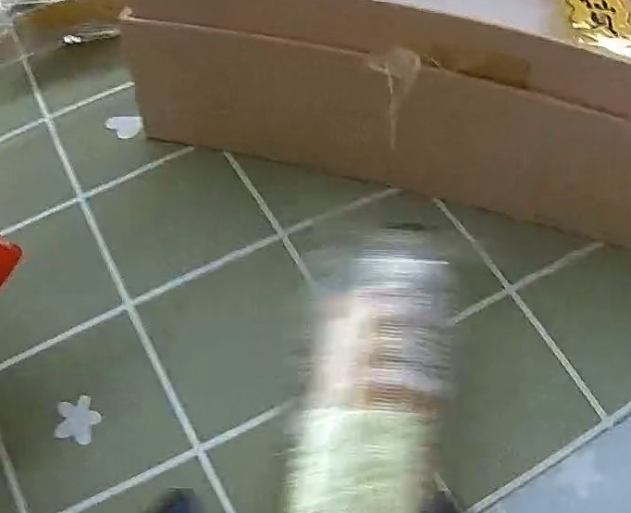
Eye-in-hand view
From where the picture was taken, pixel (242, 71) is about 0.199 meters away.
Of pixel (216, 444) and pixel (176, 263), the shallower in depth is pixel (216, 444).
Between pixel (186, 130) and pixel (249, 441), the one that comes first in depth is pixel (249, 441).
